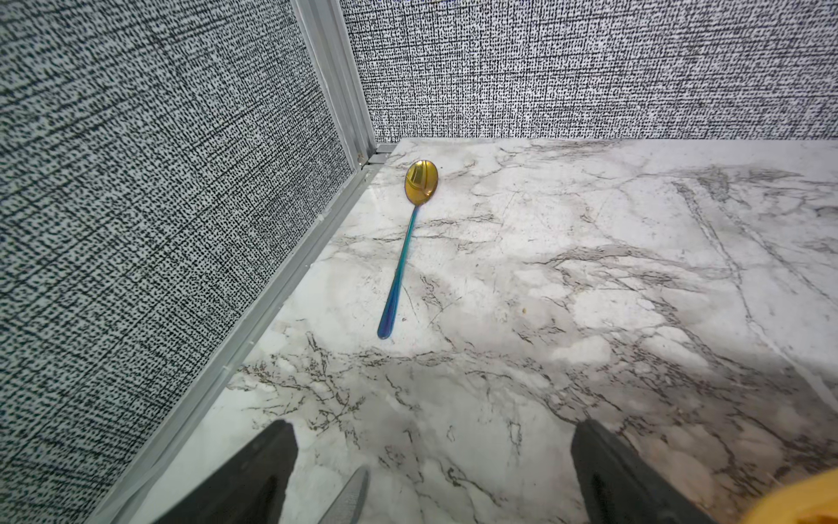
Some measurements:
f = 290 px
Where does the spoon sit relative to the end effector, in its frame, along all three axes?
left by 0.002 m, then up by 0.024 m, then forward by 0.268 m
